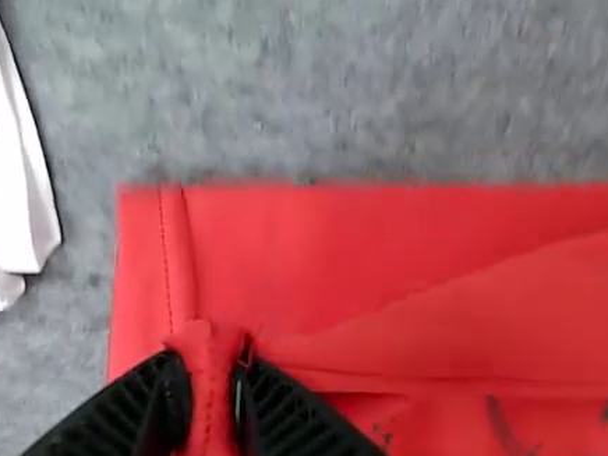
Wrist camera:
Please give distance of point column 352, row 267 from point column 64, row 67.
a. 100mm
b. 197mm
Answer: a
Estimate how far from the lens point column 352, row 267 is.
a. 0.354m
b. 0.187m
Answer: b
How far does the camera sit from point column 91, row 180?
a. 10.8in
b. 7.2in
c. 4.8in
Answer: b
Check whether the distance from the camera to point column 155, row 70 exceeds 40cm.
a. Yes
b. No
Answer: b
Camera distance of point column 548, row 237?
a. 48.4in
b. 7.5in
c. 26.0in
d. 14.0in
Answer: b
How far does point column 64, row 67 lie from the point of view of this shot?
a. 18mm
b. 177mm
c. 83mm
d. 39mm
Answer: b
